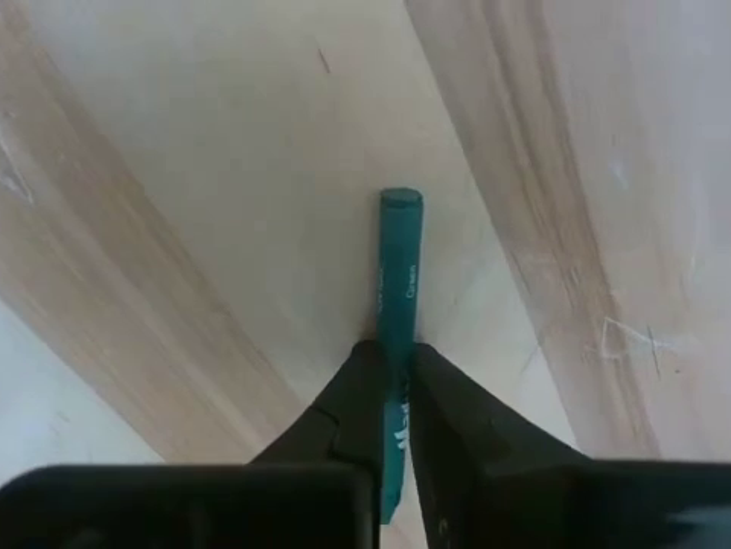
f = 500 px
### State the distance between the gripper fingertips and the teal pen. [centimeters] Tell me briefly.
My estimate: 3.9 centimeters.

